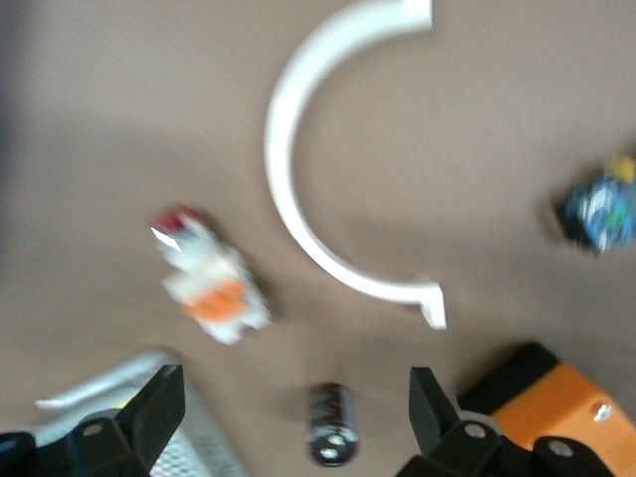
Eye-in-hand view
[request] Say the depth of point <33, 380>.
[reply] 258mm
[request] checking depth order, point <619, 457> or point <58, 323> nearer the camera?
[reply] Point <619, 457>
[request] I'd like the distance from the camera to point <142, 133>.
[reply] 224mm
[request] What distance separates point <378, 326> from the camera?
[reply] 251mm
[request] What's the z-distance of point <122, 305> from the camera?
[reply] 247mm
